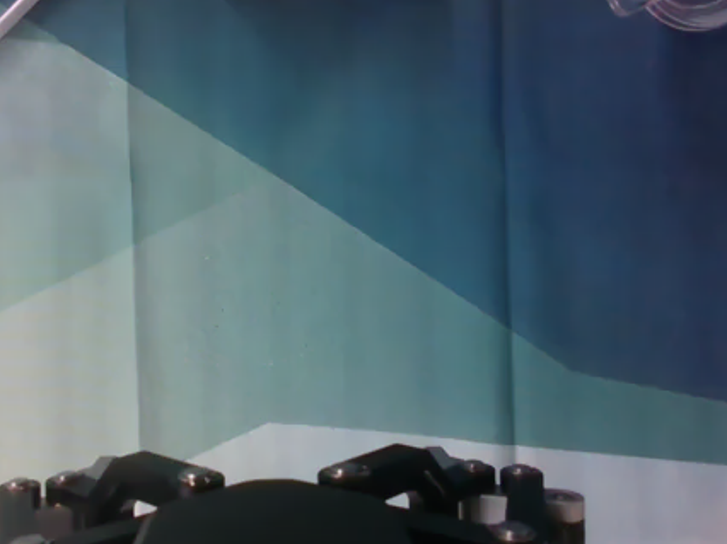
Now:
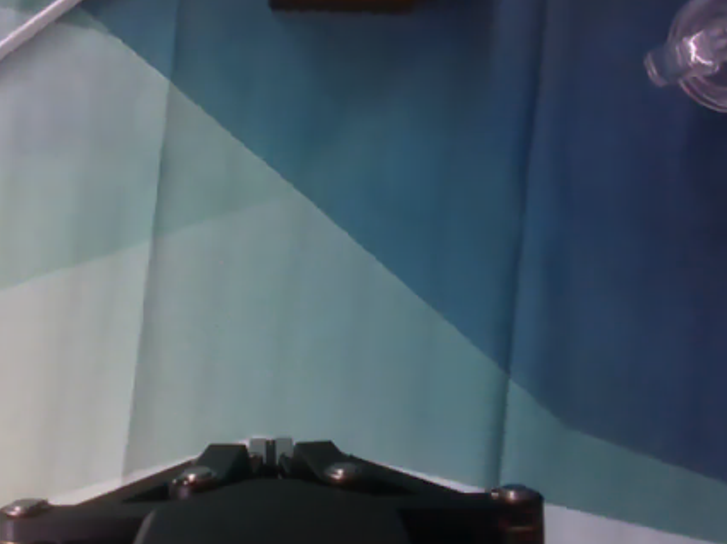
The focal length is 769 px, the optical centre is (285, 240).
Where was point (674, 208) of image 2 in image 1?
[657, 137]
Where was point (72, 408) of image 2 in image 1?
[80, 423]
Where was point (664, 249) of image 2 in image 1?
[651, 180]
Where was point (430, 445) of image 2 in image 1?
[441, 409]
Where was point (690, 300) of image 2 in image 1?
[684, 228]
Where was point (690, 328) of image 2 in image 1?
[687, 255]
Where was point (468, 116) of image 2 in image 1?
[434, 74]
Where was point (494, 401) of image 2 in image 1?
[498, 357]
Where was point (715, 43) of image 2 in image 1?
out of view
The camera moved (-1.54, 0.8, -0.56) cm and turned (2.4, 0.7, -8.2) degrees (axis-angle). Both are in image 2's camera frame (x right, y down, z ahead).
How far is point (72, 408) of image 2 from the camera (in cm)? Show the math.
Match in image 1: (80, 423)
Lens distortion: small
Without the rotation = (80, 423) rotated by (-2.4, -0.7, 8.2) degrees = (41, 426)
Parallax in x = 41 − 72 = -31 px
Pixels from centre = 41 − 285 = -244 px
Depth = (focal length × move right − pixels from centre × move ahead) ÷ parallax = (769 × (-1.54) − (-244) × (-0.56)) ÷ (-31) = (-1184.26 − 136.64) ÷ (-31) = -1320.9 ÷ (-31) = 42.6 cm
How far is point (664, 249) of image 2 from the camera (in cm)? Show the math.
Match in image 1: (651, 180)
Lens distortion: small
Without the rotation = (651, 180) rotated by (-2.4, -0.7, 8.2) degrees = (642, 264)
Parallax in x = 642 − 664 = -22 px
Pixels from centre = 642 − 285 = 357 px
Depth = (focal length × move right − pixels from centre × move ahead) ÷ parallax = (769 × (-1.54) − 357 × (-0.56)) ÷ (-22) = (-1184.26 − (-199.92)) ÷ (-22) = -984.34 ÷ (-22) = 44.7 cm
